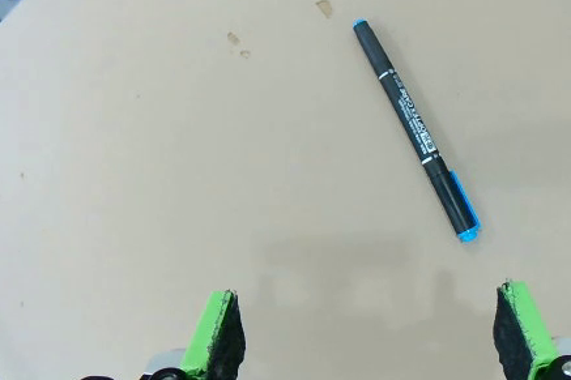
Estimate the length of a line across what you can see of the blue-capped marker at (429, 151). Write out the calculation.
Actual size: about 13.1 cm
Edges: (363, 20), (473, 238)
Size in pixels = sqrt((473 - 363)^2 + (238 - 20)^2) = 244 px
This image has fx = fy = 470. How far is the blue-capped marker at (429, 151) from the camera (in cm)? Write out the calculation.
Depth = focal length * actual size / size in pixels = 470 * 13.1 / 244 = 25.2 cm
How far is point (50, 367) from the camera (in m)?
0.271
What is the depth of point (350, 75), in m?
0.258
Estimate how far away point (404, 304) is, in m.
0.241
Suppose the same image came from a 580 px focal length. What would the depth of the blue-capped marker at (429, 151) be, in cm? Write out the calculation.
Depth = focal length * actual size / size in pixels = 580 * 13.1 / 244 = 31.1 cm
